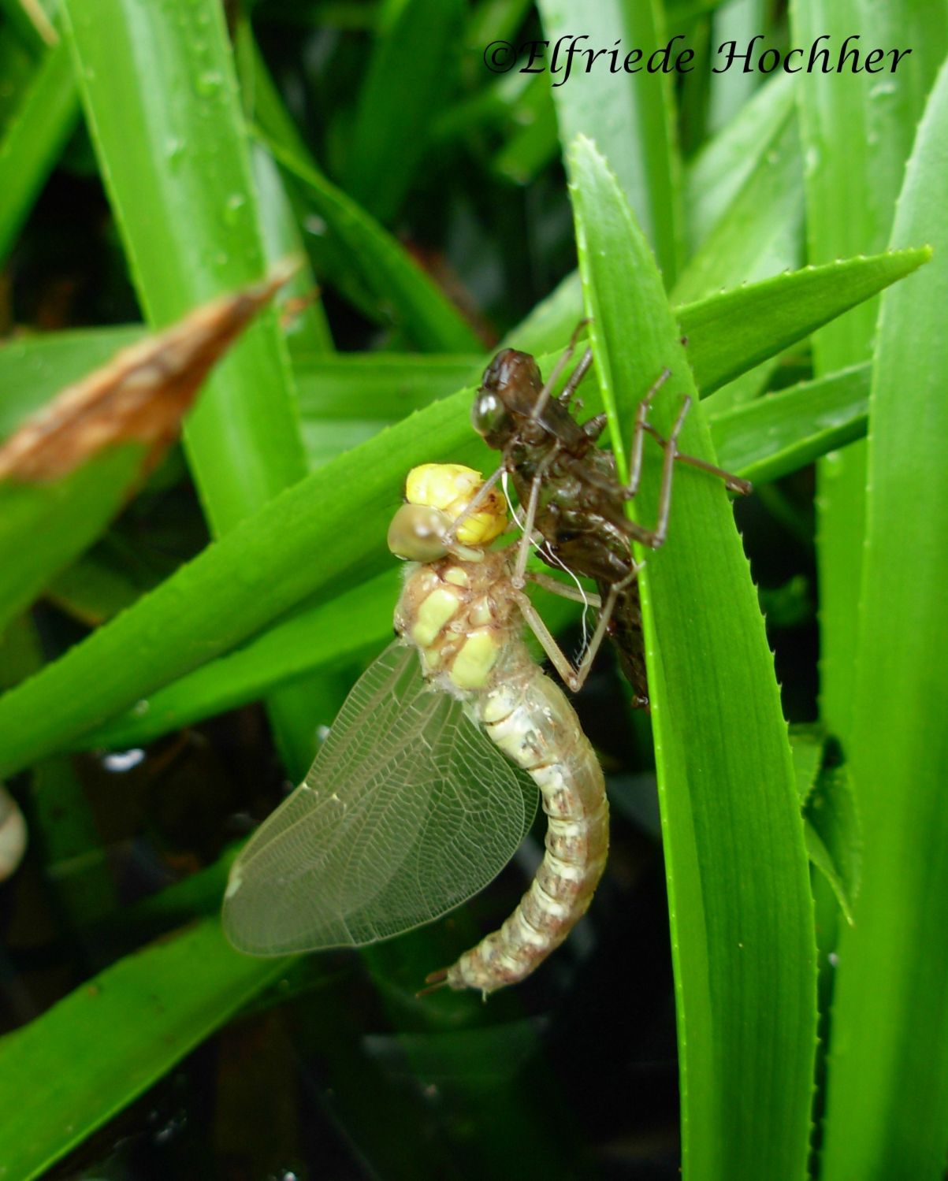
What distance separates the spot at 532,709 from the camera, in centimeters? 11.7 centimeters
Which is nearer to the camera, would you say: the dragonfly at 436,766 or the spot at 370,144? The dragonfly at 436,766
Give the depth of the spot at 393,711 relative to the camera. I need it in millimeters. 126 millimeters
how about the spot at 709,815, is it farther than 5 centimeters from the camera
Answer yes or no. Yes
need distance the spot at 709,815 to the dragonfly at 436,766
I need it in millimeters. 41 millimeters
